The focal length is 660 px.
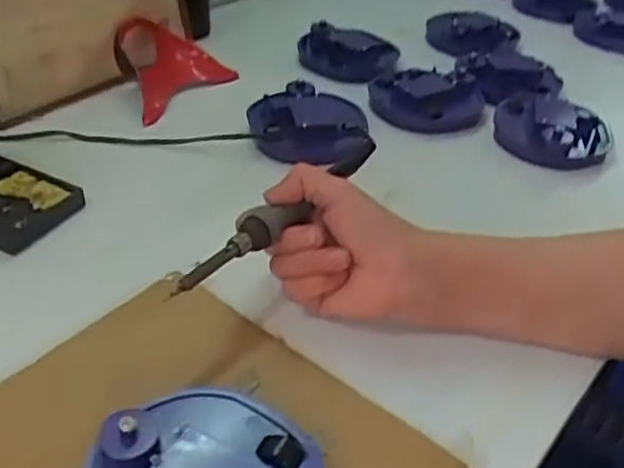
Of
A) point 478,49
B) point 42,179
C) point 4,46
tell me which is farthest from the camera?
point 478,49

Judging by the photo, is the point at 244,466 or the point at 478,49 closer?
the point at 244,466

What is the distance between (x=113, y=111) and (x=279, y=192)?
0.216 meters

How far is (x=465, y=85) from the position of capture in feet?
2.207

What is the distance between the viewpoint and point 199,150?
56.3 centimetres

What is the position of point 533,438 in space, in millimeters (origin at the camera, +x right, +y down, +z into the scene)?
(124, 115, 372)

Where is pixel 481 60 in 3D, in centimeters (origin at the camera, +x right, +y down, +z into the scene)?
(18.5, -18.9, 72.1)

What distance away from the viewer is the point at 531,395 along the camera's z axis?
0.391 m

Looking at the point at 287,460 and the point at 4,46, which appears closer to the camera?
the point at 287,460

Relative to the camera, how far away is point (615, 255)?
414 mm

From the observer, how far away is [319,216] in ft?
1.328

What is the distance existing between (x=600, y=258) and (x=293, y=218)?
194 millimetres

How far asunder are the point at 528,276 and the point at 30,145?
41.7 centimetres

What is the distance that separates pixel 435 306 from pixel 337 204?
8.7cm

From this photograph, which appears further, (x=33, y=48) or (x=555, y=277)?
(x=33, y=48)

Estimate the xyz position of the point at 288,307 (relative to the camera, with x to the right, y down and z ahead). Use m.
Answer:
(-0.014, 0.046, 0.413)

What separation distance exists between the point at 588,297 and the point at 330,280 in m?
0.161

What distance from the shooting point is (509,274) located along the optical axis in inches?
16.06

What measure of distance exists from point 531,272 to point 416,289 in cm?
7.4

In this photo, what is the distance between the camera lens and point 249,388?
0.370 m

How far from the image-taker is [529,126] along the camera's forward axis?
642mm

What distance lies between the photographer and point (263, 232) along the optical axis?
39.5cm

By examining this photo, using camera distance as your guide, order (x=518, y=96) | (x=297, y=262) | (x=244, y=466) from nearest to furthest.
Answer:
(x=244, y=466), (x=297, y=262), (x=518, y=96)
